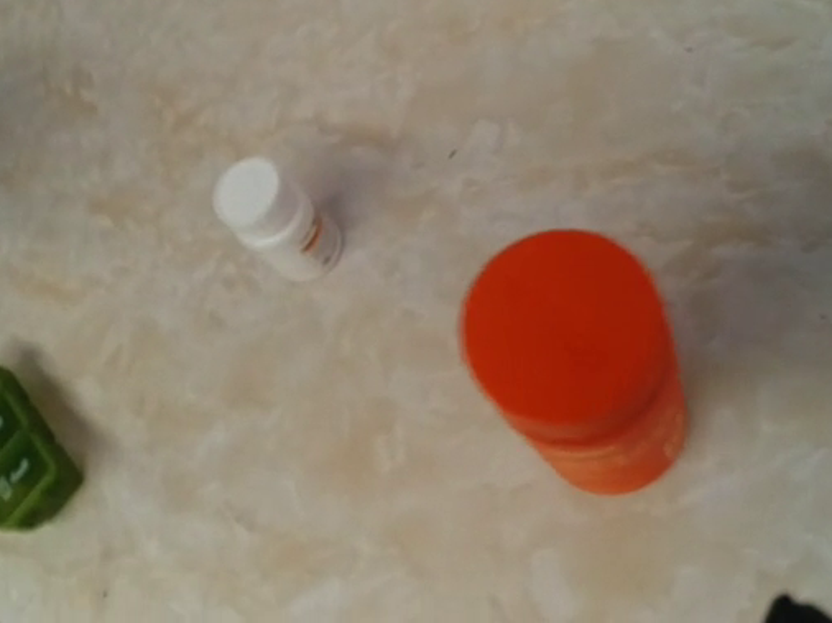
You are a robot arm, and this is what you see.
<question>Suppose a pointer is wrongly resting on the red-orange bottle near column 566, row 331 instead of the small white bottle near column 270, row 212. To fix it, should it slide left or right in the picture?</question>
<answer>Left</answer>
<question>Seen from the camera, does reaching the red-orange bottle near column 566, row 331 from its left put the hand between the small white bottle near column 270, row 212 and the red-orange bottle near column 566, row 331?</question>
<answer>Yes</answer>
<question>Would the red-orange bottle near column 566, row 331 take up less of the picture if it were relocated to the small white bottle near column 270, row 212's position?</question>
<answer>Yes</answer>
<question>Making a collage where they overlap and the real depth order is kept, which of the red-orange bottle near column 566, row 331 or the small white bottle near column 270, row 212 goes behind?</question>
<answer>The small white bottle</answer>
